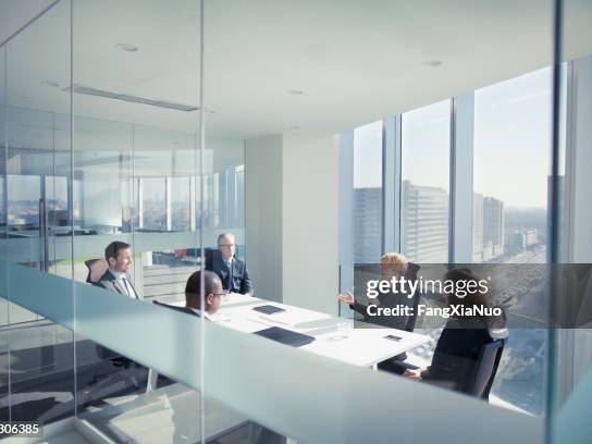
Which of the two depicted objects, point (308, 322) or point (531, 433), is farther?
point (308, 322)

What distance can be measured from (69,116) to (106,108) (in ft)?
1.61

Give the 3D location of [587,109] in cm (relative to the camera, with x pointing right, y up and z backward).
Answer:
(99, 38, -140)

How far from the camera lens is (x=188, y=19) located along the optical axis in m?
2.38

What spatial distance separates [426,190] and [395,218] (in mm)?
1533

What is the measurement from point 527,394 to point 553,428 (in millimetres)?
173

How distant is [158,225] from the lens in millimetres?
3074

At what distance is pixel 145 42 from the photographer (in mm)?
2750

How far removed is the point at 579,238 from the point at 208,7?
2131mm

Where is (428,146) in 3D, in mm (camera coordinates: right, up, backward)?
(1274, 729, -3954)

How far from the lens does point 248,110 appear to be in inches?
169

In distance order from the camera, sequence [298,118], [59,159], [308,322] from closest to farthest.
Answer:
1. [308,322]
2. [59,159]
3. [298,118]

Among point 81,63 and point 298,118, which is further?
point 298,118

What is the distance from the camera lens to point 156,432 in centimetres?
241

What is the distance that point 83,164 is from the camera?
3.44 m

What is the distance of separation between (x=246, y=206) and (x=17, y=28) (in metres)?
3.20

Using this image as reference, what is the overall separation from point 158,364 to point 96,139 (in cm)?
230

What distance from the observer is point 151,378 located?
2.30m

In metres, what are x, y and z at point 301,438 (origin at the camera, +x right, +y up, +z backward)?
(0.02, -0.72, -1.36)

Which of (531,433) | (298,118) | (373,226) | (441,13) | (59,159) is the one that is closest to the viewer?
(531,433)

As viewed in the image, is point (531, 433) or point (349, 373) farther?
point (349, 373)

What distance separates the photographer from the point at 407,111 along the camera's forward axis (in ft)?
14.8

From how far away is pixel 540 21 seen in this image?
6.89 ft
